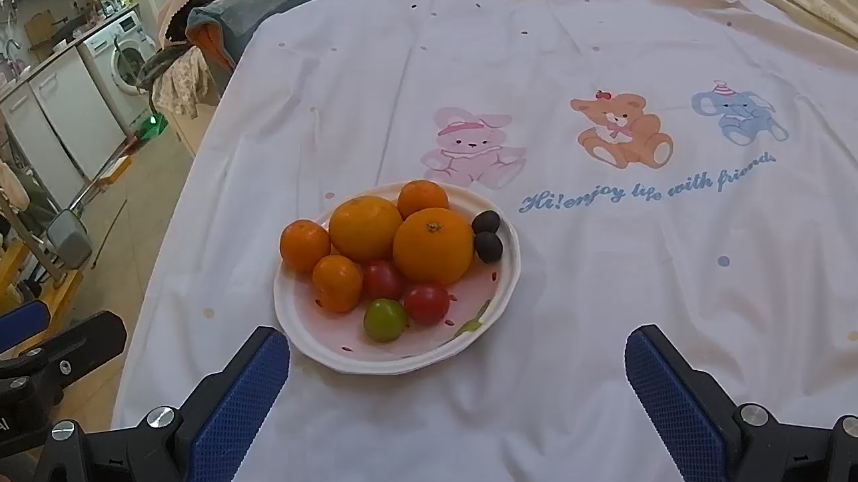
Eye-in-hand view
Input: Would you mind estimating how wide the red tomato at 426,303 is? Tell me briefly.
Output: Around 0.033 meters across.
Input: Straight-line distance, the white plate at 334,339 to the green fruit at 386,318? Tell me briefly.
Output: Just about 0.047 meters.
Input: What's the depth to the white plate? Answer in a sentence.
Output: The depth is 0.286 meters.
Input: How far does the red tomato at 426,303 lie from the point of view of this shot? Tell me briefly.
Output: Estimated at 0.286 meters.
